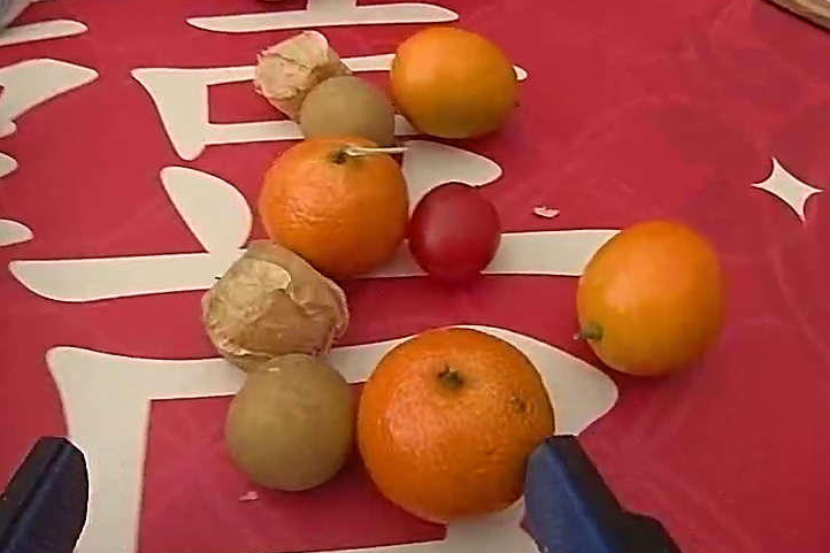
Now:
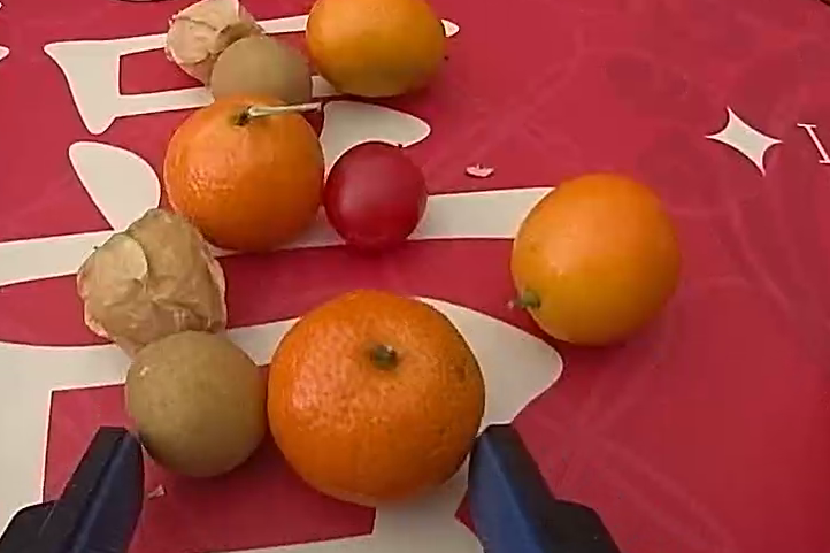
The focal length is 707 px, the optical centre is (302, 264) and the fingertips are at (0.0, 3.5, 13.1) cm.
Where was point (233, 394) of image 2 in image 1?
[326, 410]
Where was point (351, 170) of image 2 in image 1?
[434, 209]
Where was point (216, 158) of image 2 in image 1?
[314, 192]
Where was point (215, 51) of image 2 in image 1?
[304, 88]
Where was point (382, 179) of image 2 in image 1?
[463, 219]
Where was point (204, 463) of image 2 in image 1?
[292, 472]
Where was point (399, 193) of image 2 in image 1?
[478, 232]
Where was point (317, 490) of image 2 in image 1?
[395, 499]
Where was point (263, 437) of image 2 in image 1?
[350, 450]
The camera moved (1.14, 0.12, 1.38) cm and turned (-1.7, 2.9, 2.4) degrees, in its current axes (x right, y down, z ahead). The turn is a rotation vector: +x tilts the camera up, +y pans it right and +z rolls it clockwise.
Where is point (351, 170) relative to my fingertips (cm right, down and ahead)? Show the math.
Match in image 1: (434, 209)
Lens distortion: small
Corrected for the turn = (434, 209) rotated by (1.7, -2.9, -2.4) degrees = (395, 184)
Shift in x = 395 - 351 = 44 px
Pixels from centre = 395 - 302 = 93 px
Depth = (focal length · move right - pixels from centre · move ahead) / shift = (707 · 1.14 - 93 · 1.38) / 44 = (805.98 - 128.34) / 44 = 677.64 / 44 = 15.4 cm
Right of the camera = (x - centre x) · depth / focal length = (351 - 302) · 15.4 / 707 = 1.1 cm
Down from the camera = (y - centre y) · depth / focal length = (170 - 264) · 15.4 / 707 = -2.0 cm
From the fingertips = (right, down, depth) - fingertips = (1.1, -2.0, 15.4) - (0.0, 3.5, 13.1) = (1.1, -5.5, 2.3) cm
If I closed now, would that point be between the fingertips? no
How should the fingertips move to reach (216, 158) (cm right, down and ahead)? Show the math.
Match in image 1: (314, 192)
Lens distortion: small
Corrected for the turn = (314, 192) rotated by (1.7, -2.9, -2.4) degrees = (275, 171)
Shift in x = 275 - 216 = 59 px
Pixels from centre = 275 - 302 = -27 px
Depth = (focal length · move right - pixels from centre · move ahead) / shift = (707 · 1.14 - (-27) · 1.38) / 59 = (805.98 - (-37.26)) / 59 = 843.24 / 59 = 14.3 cm
Right of the camera = (x - centre x) · depth / focal length = (216 - 302) · 14.3 / 707 = -1.7 cm
Down from the camera = (y - centre y) · depth / focal length = (158 - 264) · 14.3 / 707 = -2.1 cm
From the fingertips = (right, down, depth) - fingertips = (-1.7, -2.1, 14.3) - (0.0, 3.5, 13.1) = (-1.7, -5.6, 1.2) cm
If I closed now, would that point be between the fingertips? no
